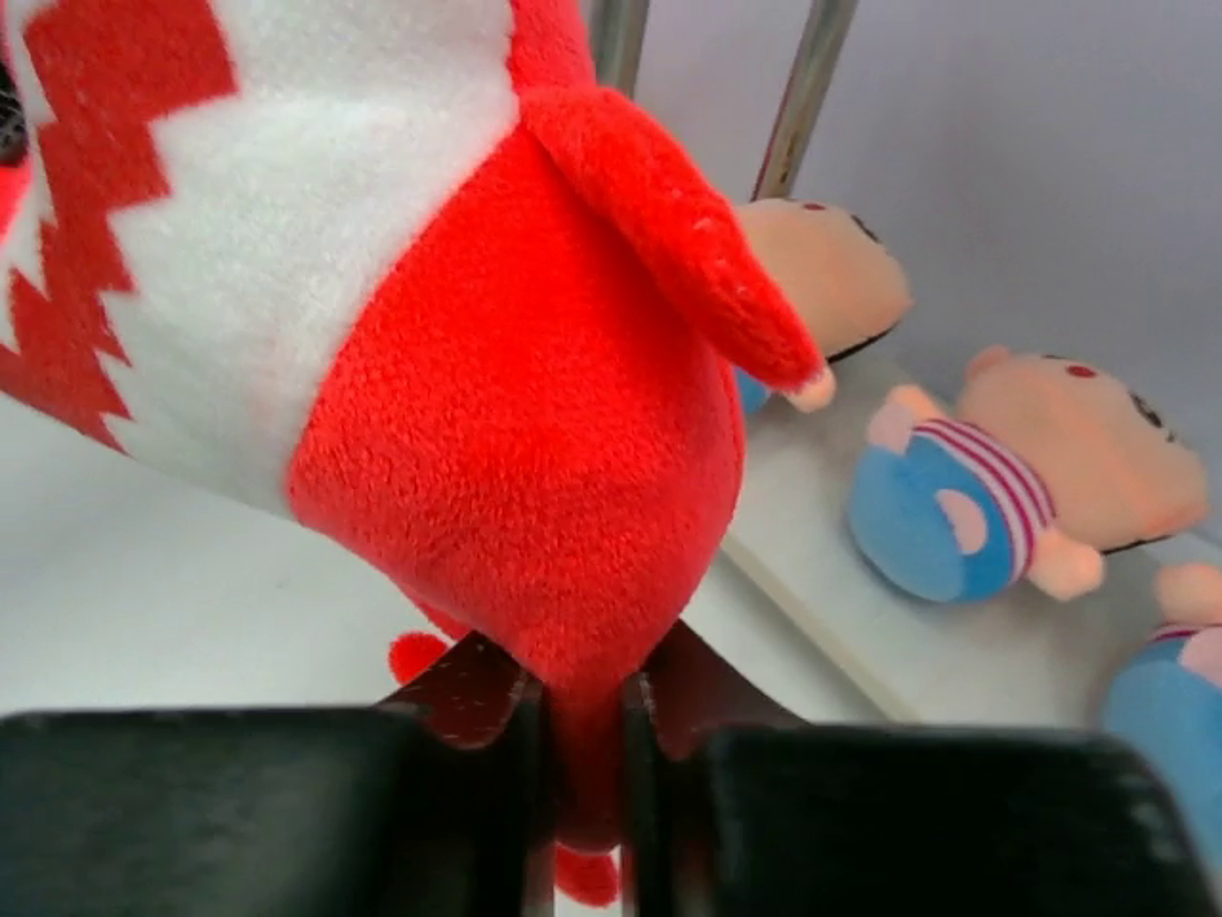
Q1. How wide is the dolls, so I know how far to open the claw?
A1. 15.9 centimetres

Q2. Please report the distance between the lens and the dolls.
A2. The dolls sit about 33.3 centimetres away.

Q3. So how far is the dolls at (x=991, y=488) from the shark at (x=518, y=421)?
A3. Somewhere around 30.8 centimetres.

